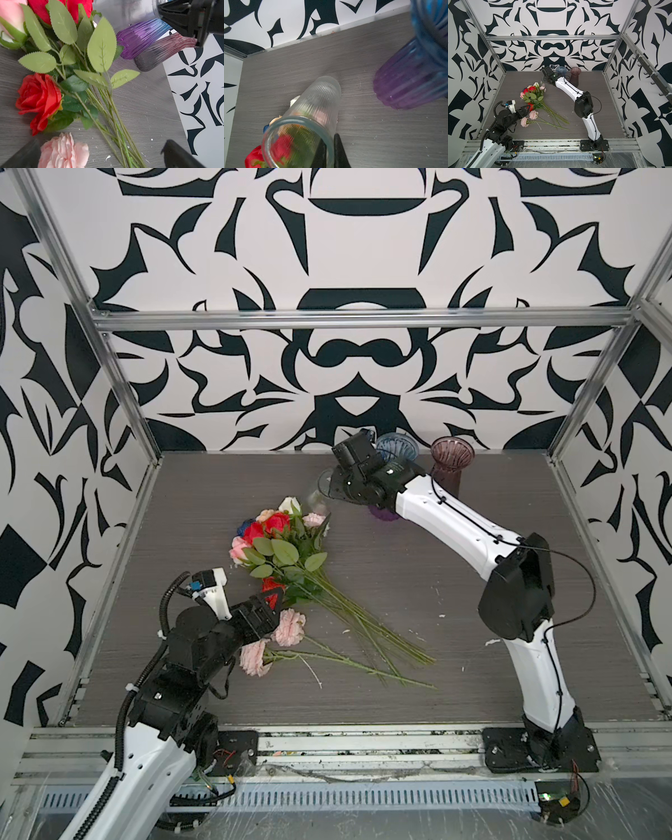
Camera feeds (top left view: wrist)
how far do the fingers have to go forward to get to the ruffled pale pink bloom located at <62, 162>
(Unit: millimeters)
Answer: 33
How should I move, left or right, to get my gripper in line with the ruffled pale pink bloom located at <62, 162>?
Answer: left
